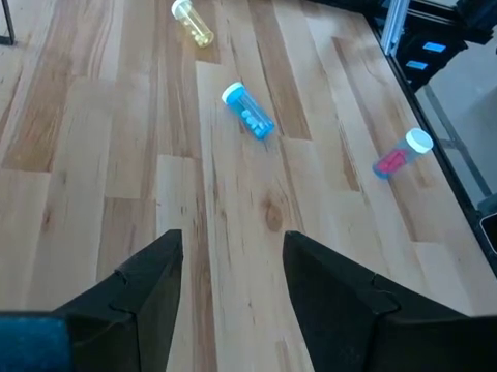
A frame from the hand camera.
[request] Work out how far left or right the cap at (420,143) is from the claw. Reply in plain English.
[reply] About 0.207 m right, I think.
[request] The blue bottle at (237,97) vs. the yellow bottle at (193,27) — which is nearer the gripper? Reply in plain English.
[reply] It would be the blue bottle.
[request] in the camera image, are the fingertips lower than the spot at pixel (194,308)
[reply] No.
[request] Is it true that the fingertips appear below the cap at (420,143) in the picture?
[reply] Yes.
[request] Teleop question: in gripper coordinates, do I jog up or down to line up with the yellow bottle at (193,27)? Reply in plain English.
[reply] It's up.
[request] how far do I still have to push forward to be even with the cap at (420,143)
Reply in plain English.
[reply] Approximately 0.241 m.
